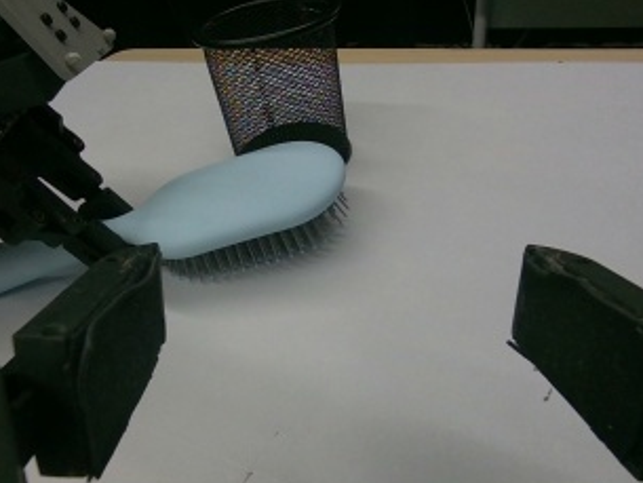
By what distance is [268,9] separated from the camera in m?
0.30

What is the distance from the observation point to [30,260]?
24.2 cm

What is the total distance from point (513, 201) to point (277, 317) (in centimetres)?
14.9

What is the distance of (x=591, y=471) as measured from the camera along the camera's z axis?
15.7cm

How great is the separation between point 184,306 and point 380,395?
4.36 inches

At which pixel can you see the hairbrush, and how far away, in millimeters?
(243, 199), 227 millimeters

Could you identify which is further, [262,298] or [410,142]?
[410,142]

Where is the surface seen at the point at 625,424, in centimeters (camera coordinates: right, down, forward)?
(4.7, 2.8, 7.3)

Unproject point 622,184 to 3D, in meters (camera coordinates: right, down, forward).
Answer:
(0.168, -0.032, 0.263)

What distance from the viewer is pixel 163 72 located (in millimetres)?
508

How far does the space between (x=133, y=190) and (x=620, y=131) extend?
332 mm

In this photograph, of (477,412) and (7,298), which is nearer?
(477,412)

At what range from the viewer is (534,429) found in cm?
16.9

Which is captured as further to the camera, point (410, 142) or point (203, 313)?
point (410, 142)

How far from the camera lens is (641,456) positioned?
0.235 feet

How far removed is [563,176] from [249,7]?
8.89 inches

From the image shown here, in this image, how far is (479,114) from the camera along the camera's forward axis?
1.124ft

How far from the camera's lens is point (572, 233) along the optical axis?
0.24m

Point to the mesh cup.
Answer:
(279, 76)
